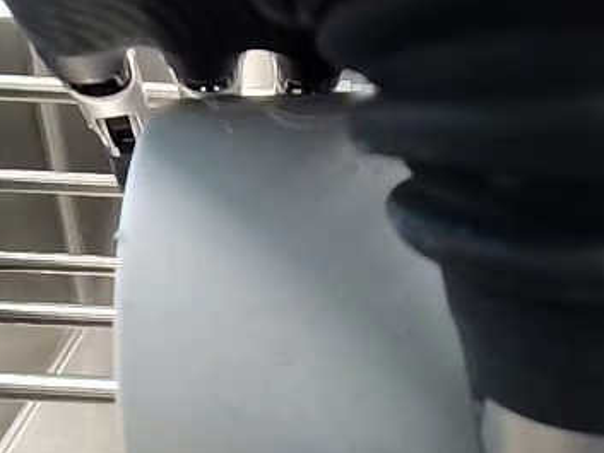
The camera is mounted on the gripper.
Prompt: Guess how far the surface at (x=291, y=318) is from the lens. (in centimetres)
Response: 8.0 cm.

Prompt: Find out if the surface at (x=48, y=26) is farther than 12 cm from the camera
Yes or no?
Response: No.

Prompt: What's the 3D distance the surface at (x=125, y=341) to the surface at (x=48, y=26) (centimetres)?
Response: 5.1 cm.

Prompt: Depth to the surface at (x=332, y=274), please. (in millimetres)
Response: 80 mm.

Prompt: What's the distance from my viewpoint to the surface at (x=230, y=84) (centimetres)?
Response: 10.6 cm.

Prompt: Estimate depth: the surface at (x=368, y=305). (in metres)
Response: 0.079 m.

